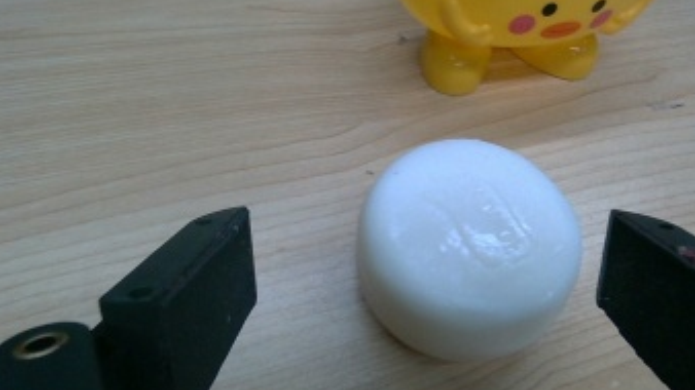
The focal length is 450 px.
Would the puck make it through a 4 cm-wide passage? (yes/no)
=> No.
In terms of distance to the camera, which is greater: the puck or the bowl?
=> The bowl.
